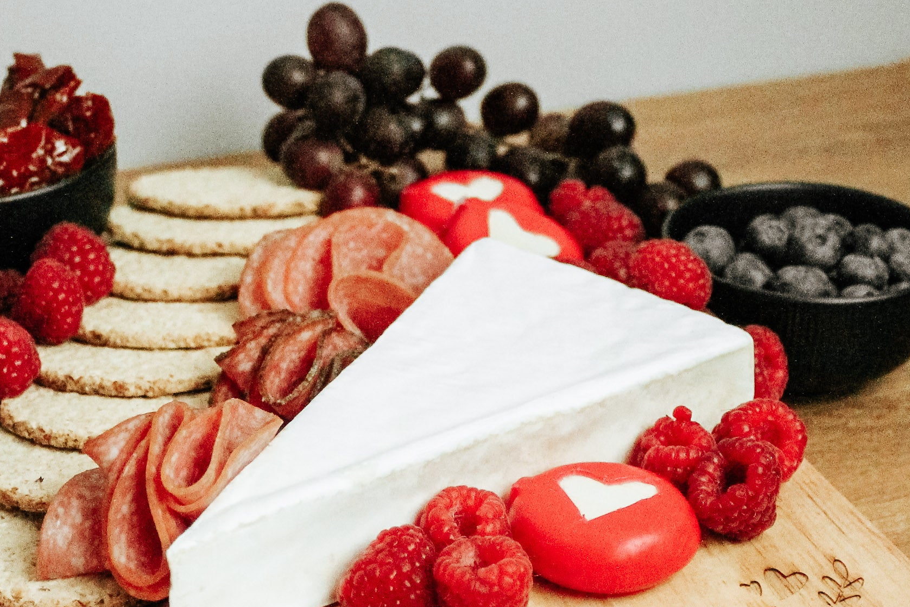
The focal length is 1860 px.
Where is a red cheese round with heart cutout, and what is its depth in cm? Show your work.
Location: (603, 526)
Opposite edges: (510, 513), (699, 539)
Span in pixels = sqrt((699 - 510)^2 + (539 - 513)^2) = 191 px
Real span ≈ 4.3 cm
Depth = focal length * real span / span in pixels = 1860 * 4.3 / 191 = 41.9 cm
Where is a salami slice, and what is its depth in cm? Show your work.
Location: (135, 533)
Opposite edges: (136, 446), (141, 599)
Span in pixels = sqrt((141 - 136)^2 + (599 - 446)^2) = 153 px
Real span ≈ 3.4 cm
Depth = focal length * real span / span in pixels = 1860 * 3.4 / 153 = 41.3 cm
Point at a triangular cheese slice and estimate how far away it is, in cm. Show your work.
Location: (447, 423)
Opposite edges: (172, 574), (674, 302)
Span in pixels = sqrt((674 - 172)^2 + (574 - 302)^2) = 571 px
Real span ≈ 13.4 cm
Depth = focal length * real span / span in pixels = 1860 * 13.4 / 571 = 43.6 cm
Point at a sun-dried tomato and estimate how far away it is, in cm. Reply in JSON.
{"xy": [19, 162], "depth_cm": 51.0}
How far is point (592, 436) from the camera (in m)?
0.444
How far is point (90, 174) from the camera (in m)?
0.527
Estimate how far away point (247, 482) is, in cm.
41.3
